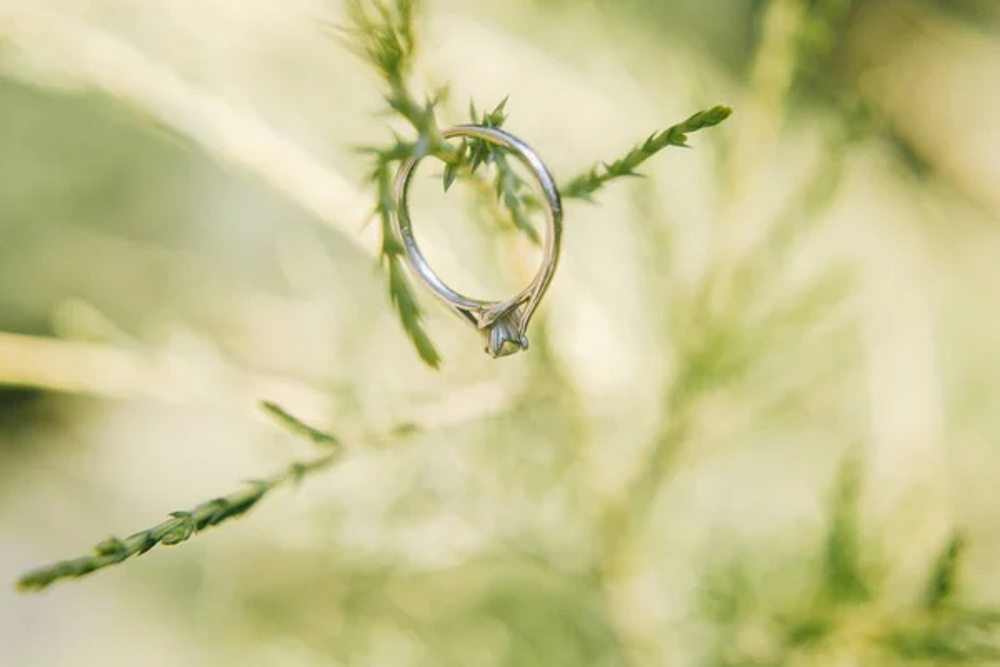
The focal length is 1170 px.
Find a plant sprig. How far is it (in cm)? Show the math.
Pixel: (190, 517)
Edges: (24, 591), (337, 441)
Size in the image = sqrt((337 - 24)^2 + (591 - 441)^2) = 347 px
Physical size: about 3.4 cm
Distance = focal length * physical size / size in the image = 1170 * 3.4 / 347 = 11.5 cm
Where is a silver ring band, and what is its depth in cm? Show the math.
Pixel: (477, 310)
Edges: (469, 125), (504, 356)
Size in the image = sqrt((504 - 469)^2 + (356 - 125)^2) = 234 px
Physical size: about 2.4 cm
Distance = focal length * physical size / size in the image = 1170 * 2.4 / 234 = 12.0 cm
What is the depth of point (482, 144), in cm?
11.7
